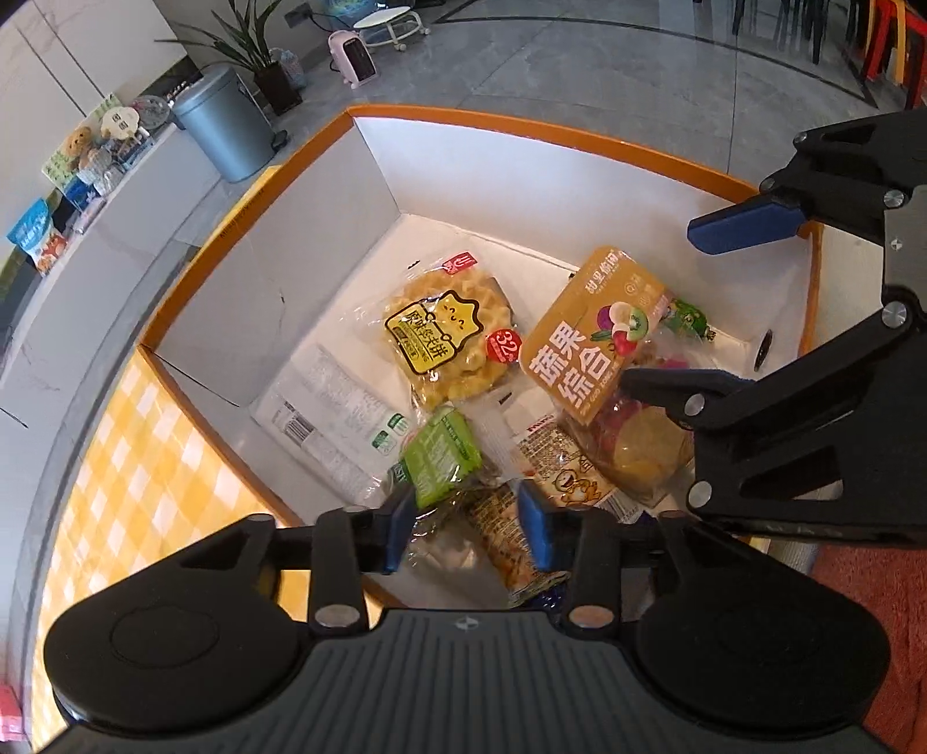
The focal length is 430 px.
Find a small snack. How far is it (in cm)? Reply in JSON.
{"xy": [613, 302], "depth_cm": 16.2}
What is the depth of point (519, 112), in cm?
102.5
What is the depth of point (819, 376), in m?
0.074
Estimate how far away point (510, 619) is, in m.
0.061
